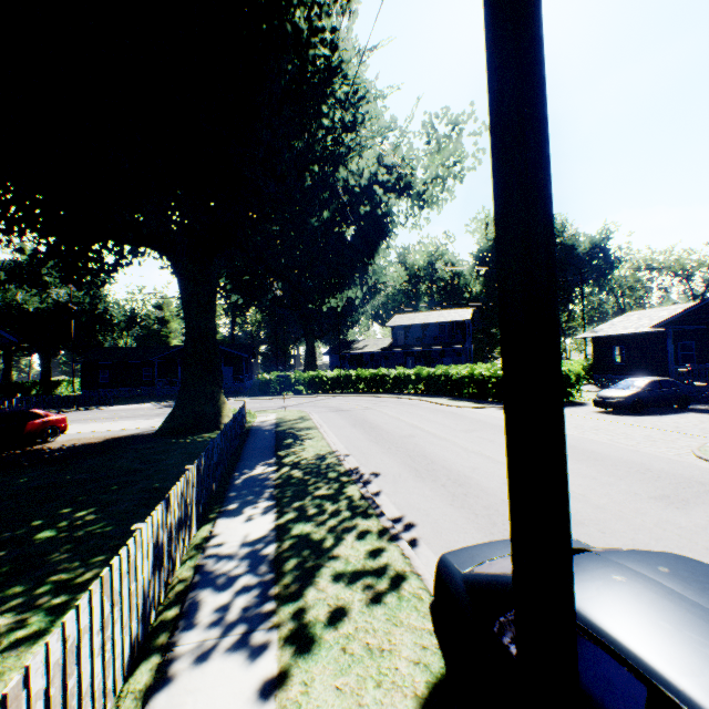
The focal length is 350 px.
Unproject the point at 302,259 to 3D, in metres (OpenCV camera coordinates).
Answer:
(-2.89, -5.32, 19.91)

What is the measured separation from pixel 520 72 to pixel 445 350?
4778 centimetres

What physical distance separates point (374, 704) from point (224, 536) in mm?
4074

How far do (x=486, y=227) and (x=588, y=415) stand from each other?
66.0m

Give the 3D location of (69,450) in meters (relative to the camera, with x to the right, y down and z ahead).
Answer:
(-11.71, 3.93, 14.55)

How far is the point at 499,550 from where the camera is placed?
3.51 m

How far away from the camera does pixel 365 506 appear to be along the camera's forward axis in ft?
24.1

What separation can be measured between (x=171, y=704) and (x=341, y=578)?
89.6 inches

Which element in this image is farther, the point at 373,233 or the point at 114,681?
the point at 373,233

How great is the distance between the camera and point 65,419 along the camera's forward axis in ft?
56.0

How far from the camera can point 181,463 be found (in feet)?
38.5

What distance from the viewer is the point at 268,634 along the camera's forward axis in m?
3.97

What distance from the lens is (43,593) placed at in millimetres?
5059

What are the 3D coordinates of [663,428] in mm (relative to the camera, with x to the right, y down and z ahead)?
(12103, 2890, 13906)

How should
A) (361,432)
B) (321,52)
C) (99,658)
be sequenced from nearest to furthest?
(99,658) < (321,52) < (361,432)

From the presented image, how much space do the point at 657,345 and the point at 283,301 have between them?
188 ft

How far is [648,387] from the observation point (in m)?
17.7

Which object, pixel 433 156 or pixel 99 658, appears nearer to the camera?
pixel 99 658

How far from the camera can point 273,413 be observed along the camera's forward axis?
22219 mm

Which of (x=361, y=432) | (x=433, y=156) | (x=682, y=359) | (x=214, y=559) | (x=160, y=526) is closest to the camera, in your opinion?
(x=160, y=526)

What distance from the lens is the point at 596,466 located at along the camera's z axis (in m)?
9.51

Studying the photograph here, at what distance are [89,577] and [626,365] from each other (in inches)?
1397

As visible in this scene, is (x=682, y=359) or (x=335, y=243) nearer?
(x=335, y=243)
